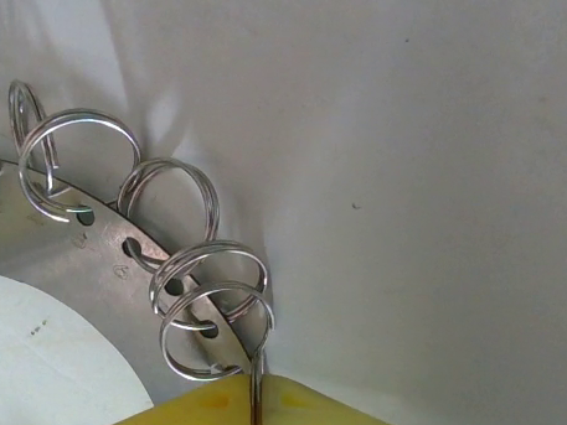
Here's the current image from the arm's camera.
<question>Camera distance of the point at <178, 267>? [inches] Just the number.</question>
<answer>3.7</answer>
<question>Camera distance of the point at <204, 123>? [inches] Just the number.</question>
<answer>3.6</answer>
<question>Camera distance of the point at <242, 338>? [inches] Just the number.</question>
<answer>4.0</answer>
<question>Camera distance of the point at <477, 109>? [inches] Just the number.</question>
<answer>3.2</answer>
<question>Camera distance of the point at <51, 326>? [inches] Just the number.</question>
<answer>4.4</answer>
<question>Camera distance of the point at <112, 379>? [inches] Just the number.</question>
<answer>4.4</answer>
